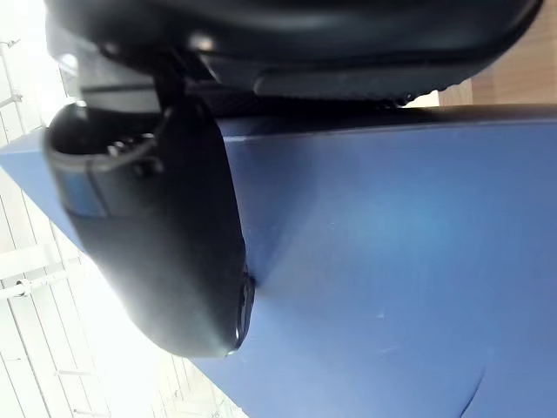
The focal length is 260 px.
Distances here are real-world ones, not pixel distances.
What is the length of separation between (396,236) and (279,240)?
0.119 feet

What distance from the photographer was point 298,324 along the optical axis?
0.343ft

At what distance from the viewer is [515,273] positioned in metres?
0.070

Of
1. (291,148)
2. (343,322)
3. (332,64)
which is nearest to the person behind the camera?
(332,64)

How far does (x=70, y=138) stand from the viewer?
50 mm

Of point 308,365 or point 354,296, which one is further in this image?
point 308,365

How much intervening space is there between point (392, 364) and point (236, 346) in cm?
5.9

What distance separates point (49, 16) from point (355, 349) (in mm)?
124

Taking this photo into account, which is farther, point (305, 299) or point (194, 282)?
point (305, 299)

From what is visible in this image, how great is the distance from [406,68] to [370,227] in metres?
0.041

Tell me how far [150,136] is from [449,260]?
80 mm

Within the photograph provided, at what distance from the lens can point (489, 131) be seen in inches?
2.23

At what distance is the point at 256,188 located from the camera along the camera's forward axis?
8.3cm

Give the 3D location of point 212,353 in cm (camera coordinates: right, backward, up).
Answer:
(-2.2, -8.3, -4.5)

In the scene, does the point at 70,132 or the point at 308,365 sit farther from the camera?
the point at 308,365

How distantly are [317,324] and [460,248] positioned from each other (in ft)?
0.187

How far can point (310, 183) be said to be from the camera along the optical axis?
0.075 metres

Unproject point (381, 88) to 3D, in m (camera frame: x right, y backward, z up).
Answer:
(0.021, -0.055, 0.026)

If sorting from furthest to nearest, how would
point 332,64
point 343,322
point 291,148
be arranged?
1. point 343,322
2. point 291,148
3. point 332,64

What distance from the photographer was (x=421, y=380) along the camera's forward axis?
0.326ft

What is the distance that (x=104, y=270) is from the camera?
0.206 ft

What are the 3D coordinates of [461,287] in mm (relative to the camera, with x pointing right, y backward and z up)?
(52, -76, -22)

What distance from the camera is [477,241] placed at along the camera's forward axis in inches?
2.71
